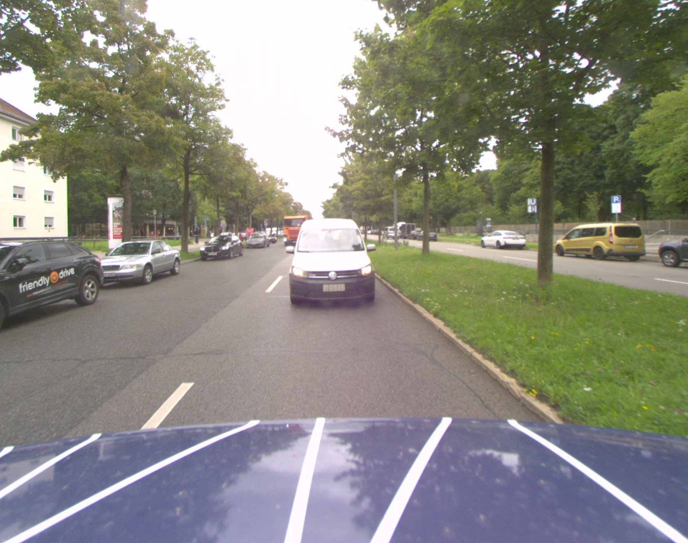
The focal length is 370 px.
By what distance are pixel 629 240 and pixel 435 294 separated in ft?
49.7

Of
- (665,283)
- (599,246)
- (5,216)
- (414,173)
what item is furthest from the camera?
(5,216)

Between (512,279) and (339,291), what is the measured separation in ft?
18.3

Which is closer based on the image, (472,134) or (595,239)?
(472,134)

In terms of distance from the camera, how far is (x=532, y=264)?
1713 cm

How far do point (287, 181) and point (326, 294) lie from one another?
63.4 m

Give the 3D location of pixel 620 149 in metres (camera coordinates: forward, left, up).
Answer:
(42.62, -30.80, 13.88)

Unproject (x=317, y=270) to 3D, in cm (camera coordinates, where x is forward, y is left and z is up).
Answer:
(733, 54, 5)

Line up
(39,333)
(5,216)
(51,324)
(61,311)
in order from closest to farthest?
(39,333) → (51,324) → (61,311) → (5,216)

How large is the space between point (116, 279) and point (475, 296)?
9.70 meters

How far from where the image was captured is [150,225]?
6698 cm

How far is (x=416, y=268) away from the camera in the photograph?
13.0 meters

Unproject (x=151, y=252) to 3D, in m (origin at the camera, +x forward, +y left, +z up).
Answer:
(12.13, 6.48, 0.66)

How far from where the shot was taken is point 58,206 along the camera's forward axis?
40.0 meters

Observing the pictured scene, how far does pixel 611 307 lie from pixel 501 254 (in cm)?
1820

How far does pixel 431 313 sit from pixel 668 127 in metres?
35.9

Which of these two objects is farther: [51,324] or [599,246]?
[599,246]

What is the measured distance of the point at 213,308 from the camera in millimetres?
8273

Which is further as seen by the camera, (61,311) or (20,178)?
(20,178)

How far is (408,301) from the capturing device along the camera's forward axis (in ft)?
25.6

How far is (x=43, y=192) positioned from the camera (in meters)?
37.5

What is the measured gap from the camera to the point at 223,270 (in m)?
16.3

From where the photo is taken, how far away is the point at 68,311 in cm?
845
